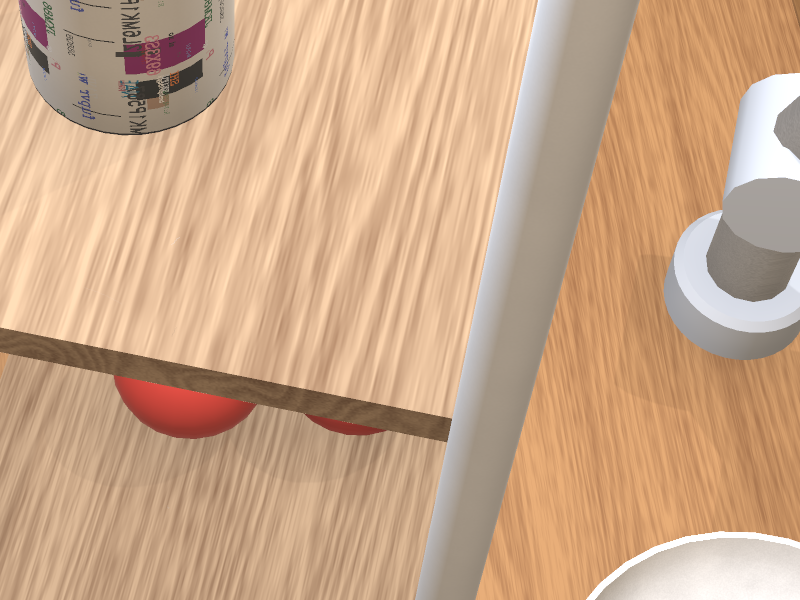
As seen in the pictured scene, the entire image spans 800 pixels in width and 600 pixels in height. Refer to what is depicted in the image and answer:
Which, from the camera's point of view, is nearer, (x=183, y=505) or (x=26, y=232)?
(x=26, y=232)

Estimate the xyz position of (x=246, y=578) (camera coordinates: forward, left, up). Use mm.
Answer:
(866, 70, -127)

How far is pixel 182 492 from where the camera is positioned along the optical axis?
2.907 feet

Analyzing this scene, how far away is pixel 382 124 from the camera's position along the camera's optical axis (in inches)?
23.93

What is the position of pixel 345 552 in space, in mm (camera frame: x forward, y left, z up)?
(876, 25, -117)

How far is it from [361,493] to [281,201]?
0.327 m

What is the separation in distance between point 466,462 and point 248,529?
1.122ft

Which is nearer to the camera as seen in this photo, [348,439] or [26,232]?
[26,232]

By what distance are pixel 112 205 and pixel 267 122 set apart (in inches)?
2.28

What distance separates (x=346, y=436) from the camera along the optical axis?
90.8 centimetres

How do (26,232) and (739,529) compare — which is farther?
(739,529)

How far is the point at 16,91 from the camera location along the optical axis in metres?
0.604

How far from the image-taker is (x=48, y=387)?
91.0cm

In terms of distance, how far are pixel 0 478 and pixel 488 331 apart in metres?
0.449

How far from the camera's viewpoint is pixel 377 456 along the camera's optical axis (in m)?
0.903

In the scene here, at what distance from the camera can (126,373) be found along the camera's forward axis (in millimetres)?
568

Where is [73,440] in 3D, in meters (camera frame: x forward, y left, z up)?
(0.896, 0.154, -0.066)

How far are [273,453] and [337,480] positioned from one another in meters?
0.033

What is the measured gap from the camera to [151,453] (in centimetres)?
89.5

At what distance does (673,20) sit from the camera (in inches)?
42.54

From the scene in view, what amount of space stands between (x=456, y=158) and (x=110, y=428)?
352 mm
